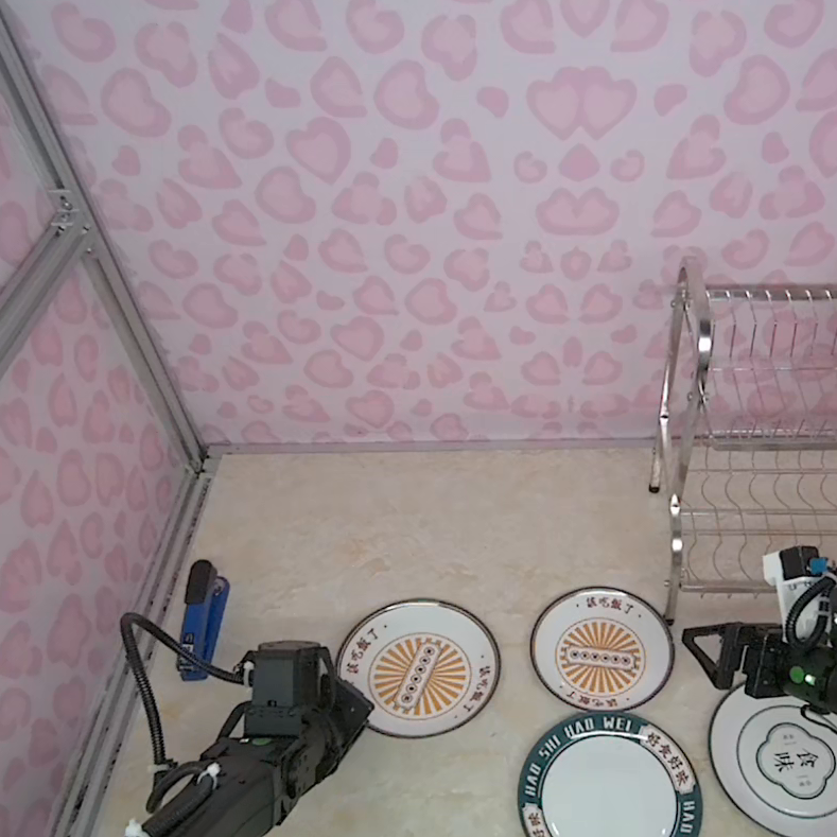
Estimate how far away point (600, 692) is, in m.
0.962
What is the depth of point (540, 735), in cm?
91.9
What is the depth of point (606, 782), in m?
0.885
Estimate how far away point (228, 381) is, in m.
1.174
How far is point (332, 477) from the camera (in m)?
1.215
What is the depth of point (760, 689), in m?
0.746
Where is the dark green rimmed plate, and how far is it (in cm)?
(607, 805), 86.8 cm
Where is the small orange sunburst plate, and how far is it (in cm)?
(606, 648), 99.8 cm
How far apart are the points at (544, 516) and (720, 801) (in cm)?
45.6
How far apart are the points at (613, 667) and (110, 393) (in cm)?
75.5
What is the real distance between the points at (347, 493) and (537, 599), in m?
0.346
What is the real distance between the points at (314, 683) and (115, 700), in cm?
43.8
